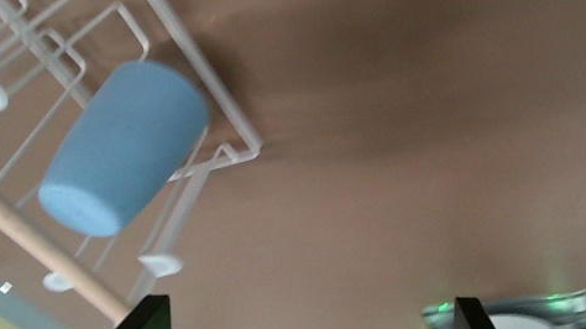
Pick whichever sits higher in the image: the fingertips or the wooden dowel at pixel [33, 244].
The wooden dowel at pixel [33, 244]
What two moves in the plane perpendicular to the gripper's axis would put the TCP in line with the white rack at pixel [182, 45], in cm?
Left 12.4cm, up 10.7cm
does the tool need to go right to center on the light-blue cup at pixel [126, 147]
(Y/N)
N
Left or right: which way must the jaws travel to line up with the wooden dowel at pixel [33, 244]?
Left
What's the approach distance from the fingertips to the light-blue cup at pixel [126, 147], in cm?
14.0cm
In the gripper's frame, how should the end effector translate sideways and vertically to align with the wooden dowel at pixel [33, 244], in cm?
Left 18.4cm, down 2.4cm
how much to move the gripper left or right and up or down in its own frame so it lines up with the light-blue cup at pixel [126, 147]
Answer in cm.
Left 12.8cm, up 3.5cm
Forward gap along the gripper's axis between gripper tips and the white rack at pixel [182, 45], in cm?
23.9cm
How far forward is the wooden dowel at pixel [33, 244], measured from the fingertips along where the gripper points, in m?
0.130m
